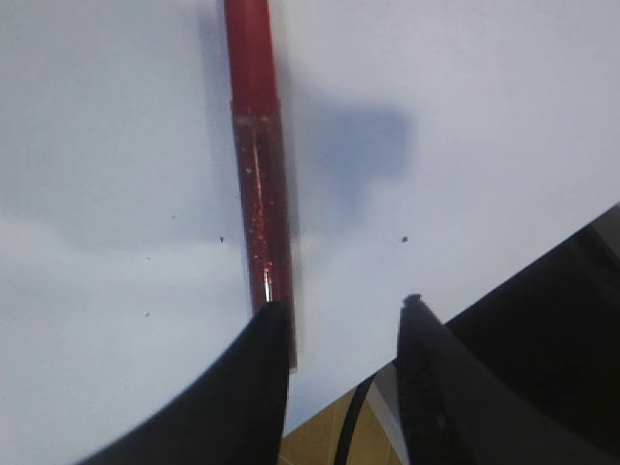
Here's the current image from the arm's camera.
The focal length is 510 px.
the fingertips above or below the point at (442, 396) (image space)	Above
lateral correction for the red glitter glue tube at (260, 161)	Left
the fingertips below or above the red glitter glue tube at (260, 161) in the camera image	Below
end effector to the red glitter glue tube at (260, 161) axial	0.038 meters
